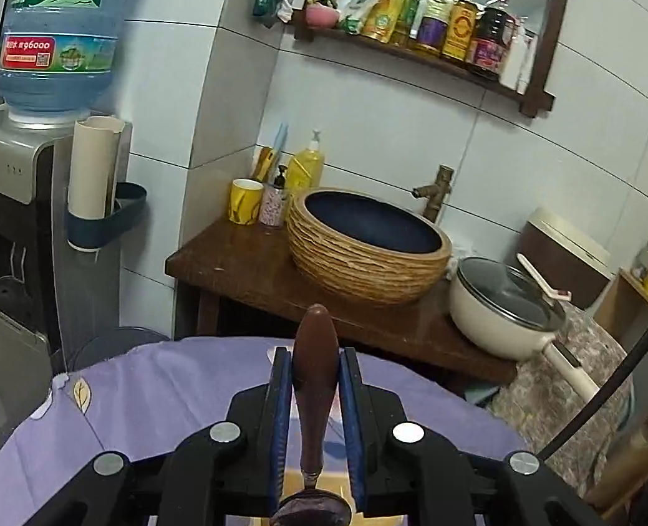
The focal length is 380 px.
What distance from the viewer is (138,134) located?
2.379 feet

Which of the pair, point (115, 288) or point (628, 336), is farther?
point (628, 336)

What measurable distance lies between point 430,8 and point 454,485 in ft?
3.407

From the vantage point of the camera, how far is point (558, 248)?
834 millimetres

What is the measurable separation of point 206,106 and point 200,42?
0.448 ft

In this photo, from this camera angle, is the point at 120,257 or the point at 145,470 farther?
the point at 120,257

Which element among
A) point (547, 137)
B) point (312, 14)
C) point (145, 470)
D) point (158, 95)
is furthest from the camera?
point (547, 137)

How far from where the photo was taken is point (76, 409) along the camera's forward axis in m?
0.375

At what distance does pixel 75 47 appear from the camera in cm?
48.6

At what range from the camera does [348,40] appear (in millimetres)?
879

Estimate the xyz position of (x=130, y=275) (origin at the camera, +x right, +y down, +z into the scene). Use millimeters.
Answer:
(-486, 33, 877)

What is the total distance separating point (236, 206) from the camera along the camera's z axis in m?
0.987

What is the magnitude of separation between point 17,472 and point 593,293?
1.235 metres

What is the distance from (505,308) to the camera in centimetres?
69.5

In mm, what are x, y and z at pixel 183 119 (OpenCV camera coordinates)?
(-281, -289, 699)

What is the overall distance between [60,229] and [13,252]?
0.466ft

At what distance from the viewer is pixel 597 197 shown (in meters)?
0.975
